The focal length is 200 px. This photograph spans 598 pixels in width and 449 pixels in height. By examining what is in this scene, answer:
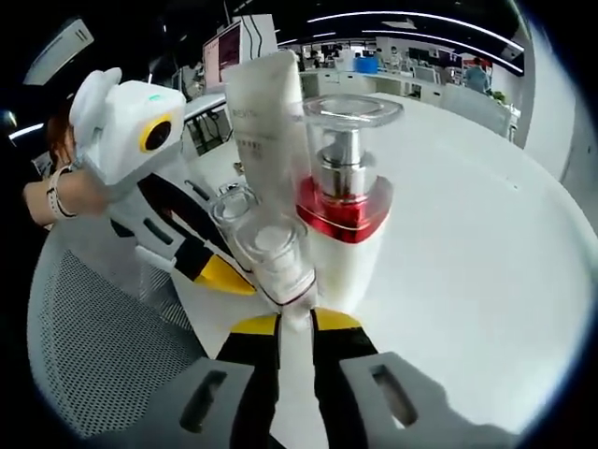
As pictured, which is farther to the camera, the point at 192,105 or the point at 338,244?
the point at 192,105

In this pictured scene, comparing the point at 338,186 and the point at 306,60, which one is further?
the point at 306,60

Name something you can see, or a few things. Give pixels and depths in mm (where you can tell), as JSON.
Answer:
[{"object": "tube", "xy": [266, 122], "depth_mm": 78}, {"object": "pump bottle", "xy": [346, 215], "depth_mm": 71}, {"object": "white round table", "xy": [467, 234]}]

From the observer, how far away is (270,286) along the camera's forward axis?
94 millimetres

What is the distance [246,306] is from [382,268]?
0.473 ft

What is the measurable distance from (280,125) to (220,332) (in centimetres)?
18.5

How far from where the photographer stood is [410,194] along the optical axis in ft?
0.845

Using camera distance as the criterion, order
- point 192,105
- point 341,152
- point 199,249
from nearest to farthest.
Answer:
1. point 341,152
2. point 199,249
3. point 192,105

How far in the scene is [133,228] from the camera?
0.097 meters

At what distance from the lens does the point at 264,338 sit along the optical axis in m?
0.077

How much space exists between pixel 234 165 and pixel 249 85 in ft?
1.119

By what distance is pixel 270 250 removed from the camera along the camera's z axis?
7.8 cm

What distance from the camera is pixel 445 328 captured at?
12.7 centimetres

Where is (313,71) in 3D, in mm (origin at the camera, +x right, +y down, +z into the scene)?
(252, -2378, 2396)

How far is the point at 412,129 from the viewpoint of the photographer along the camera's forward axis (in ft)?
1.419

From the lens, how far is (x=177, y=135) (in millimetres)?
111

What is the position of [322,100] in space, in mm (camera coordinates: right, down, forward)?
(10, -46, 63)

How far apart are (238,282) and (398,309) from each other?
0.144m
